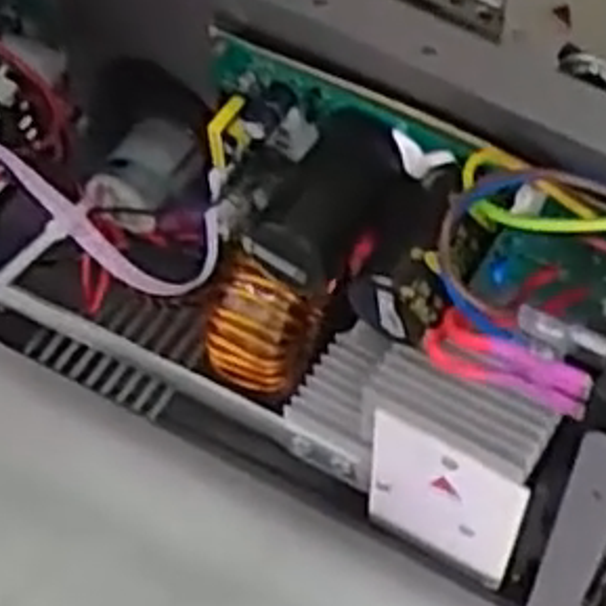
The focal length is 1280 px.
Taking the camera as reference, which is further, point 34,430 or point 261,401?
point 34,430

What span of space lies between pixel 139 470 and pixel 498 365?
0.606 feet

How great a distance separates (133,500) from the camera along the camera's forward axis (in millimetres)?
468

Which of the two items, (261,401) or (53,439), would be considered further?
(53,439)

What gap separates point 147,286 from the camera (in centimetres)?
42.1

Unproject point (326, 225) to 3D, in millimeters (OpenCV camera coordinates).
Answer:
(8, -25, 414)

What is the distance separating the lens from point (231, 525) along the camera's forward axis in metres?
0.456

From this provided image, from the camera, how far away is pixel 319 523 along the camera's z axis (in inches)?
17.57

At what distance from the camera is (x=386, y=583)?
437mm

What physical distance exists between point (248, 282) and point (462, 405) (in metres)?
0.094

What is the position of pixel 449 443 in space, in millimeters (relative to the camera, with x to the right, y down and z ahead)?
(43, 41, 374)

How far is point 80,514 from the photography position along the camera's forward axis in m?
0.472

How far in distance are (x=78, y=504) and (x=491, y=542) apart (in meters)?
0.154

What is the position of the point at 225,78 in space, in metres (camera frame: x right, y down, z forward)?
(-0.024, -0.071, 0.411)

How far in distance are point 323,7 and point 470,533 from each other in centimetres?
17.3

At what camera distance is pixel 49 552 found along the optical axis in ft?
1.543

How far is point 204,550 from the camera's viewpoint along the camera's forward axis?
1.505ft

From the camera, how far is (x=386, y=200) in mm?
399

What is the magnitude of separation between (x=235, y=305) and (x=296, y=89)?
0.078 m

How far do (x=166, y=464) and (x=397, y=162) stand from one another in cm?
14.7
